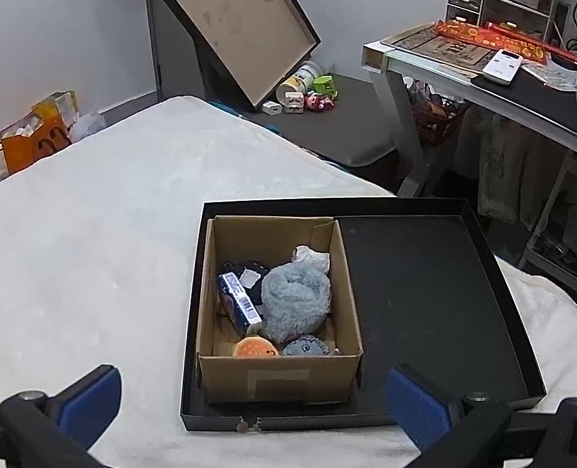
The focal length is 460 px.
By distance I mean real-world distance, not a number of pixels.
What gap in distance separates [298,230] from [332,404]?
7.93 inches

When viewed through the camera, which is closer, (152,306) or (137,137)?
(152,306)

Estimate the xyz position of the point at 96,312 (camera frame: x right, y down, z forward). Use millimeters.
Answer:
(-238, 97, 526)

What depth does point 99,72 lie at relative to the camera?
164.1cm

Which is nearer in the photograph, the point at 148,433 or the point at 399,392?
the point at 399,392

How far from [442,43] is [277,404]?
2.034ft

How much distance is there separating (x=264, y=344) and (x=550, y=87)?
0.563m

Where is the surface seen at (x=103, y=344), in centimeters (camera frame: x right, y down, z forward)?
(-21.4, 12.7, 49.0)

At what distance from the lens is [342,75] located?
1.217m

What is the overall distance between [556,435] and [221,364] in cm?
33.8

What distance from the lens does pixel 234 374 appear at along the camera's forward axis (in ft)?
1.290

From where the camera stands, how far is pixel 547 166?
821 mm

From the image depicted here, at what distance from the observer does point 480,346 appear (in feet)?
1.664

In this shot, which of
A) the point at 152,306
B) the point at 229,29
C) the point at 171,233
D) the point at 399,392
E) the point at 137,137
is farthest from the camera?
the point at 229,29

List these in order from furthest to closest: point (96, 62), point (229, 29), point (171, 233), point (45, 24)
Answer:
point (96, 62)
point (45, 24)
point (229, 29)
point (171, 233)

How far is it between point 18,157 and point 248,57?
0.869 m

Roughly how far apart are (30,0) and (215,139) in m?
1.118

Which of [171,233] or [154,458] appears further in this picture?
[171,233]

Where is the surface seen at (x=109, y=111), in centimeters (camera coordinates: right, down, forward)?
(-73.2, -51.8, 174.0)

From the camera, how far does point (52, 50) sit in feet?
4.765

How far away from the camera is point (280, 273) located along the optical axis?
0.489 m

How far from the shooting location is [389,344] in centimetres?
50.8

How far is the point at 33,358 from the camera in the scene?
0.464 m
